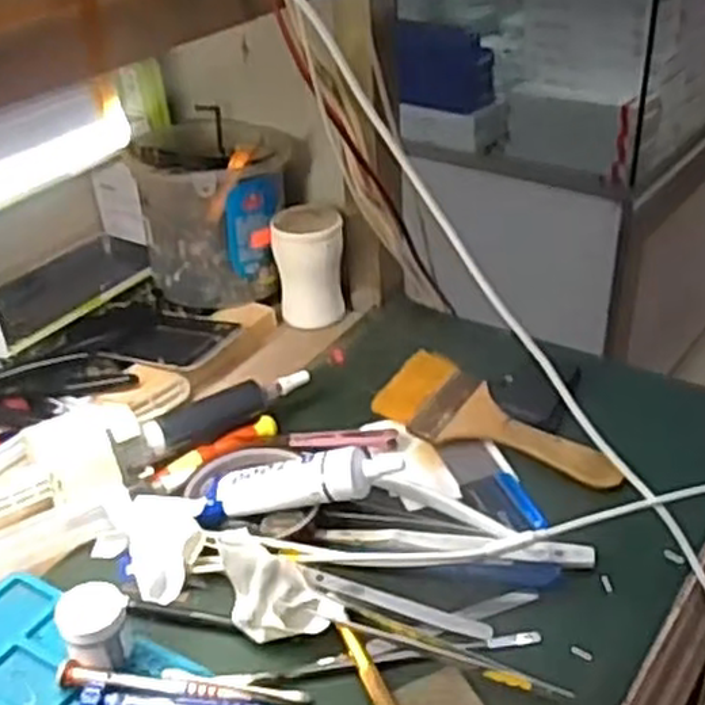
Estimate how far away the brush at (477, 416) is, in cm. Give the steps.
Edge pixels: (393, 375), (620, 487)
True size across the view: about 16.3 cm
Size in pixels = sqrt((620 - 393)^2 + (487 - 375)^2) = 253 px
Focal length: about 920 px
Depth = focal length * true size / size in pixels = 920 * 16.3 / 253 = 59.3 cm
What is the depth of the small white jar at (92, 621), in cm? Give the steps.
Edge pixels: (93, 581), (93, 670)
True size across the view: about 4.4 cm
Size in pixels = 670 - 581 = 89 px
Depth = focal length * true size / size in pixels = 920 * 4.4 / 89 = 45.5 cm
